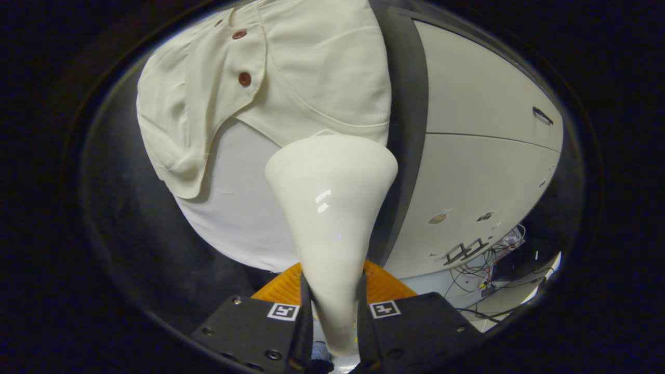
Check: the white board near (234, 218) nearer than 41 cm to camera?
yes
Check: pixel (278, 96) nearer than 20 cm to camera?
yes
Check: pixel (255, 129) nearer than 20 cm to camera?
yes
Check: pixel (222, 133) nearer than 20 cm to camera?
yes
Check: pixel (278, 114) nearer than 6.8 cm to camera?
no
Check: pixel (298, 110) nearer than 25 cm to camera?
yes
